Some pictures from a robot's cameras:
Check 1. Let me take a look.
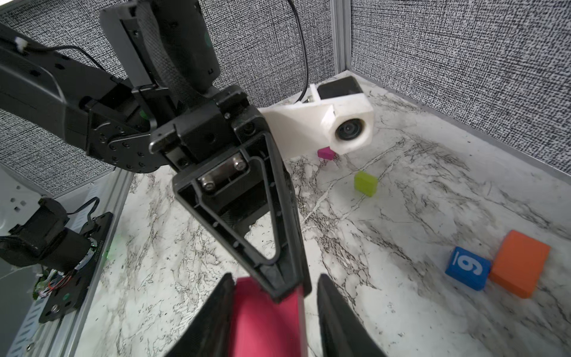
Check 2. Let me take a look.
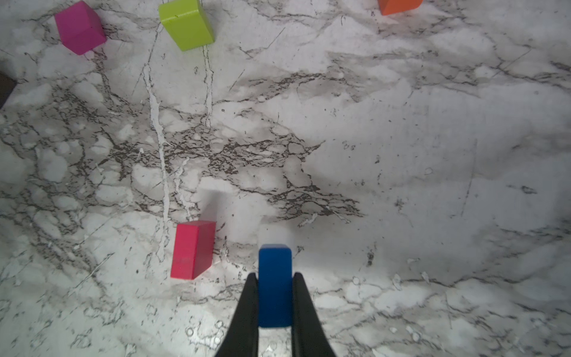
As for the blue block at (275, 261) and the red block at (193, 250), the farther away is the red block.
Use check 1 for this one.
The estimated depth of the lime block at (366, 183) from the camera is 307 mm.
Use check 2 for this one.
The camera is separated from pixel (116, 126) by 172 mm.
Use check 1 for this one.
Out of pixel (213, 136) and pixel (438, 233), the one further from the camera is pixel (438, 233).
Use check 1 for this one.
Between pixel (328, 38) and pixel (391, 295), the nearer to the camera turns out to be pixel (391, 295).
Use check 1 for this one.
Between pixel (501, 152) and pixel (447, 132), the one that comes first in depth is pixel (501, 152).
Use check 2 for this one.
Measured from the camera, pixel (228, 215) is 152 mm away.
